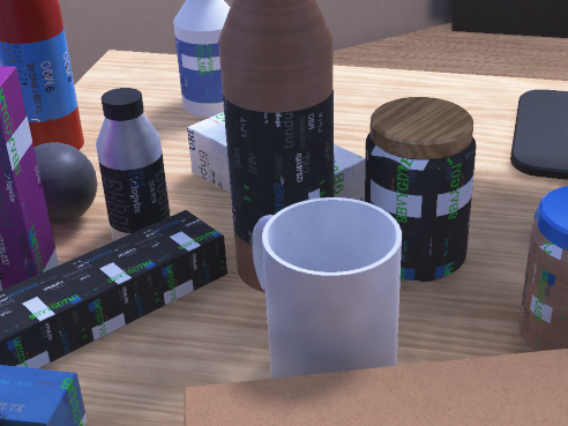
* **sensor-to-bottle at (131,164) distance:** 70 centimeters
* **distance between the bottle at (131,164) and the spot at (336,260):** 19 centimeters
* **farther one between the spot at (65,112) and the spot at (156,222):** the spot at (65,112)
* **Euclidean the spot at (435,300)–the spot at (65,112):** 40 centimeters
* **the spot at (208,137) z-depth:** 80 centimeters
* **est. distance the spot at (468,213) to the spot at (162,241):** 23 centimeters
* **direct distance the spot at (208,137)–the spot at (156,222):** 10 centimeters
